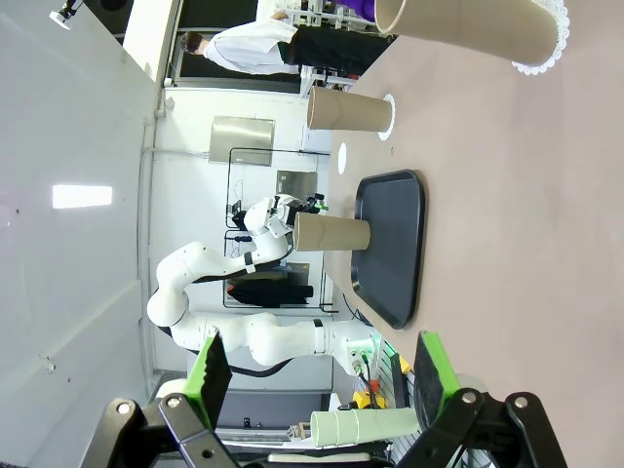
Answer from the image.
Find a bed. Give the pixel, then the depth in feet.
I can't spot any bed.

